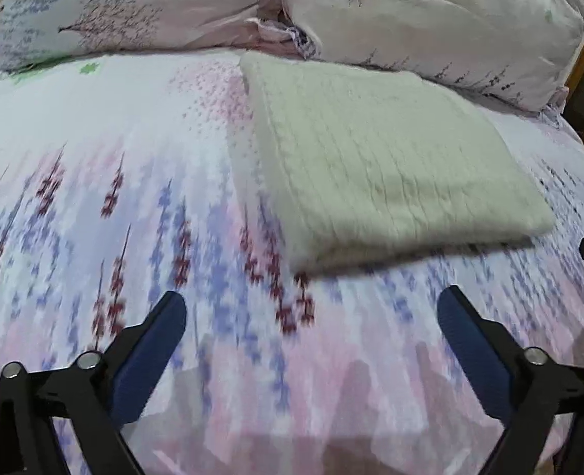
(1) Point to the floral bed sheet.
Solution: [82, 202]
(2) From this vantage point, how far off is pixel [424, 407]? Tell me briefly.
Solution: About 13.1 cm.
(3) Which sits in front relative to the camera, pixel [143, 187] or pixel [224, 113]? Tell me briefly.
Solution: Closer: pixel [143, 187]
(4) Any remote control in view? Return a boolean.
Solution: false
